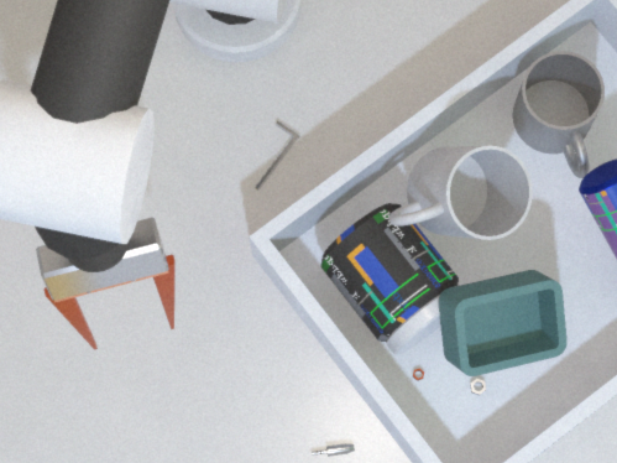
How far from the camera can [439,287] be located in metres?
1.449

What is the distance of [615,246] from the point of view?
1.478m

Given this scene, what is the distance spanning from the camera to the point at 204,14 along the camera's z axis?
1.565 metres

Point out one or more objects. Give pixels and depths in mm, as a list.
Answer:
- tray [502, 322]: 1460 mm
- mug [559, 103]: 1571 mm
- jar [390, 277]: 1447 mm
- hex key [281, 154]: 1564 mm

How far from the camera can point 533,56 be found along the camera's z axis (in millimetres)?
1557

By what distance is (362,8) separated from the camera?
160.2 centimetres

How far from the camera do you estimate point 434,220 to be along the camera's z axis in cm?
145.6

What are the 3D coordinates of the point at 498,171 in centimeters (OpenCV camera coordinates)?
(16.6, -5.2, 148.0)

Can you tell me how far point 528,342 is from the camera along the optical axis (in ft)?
4.808

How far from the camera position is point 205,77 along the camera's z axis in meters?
1.587
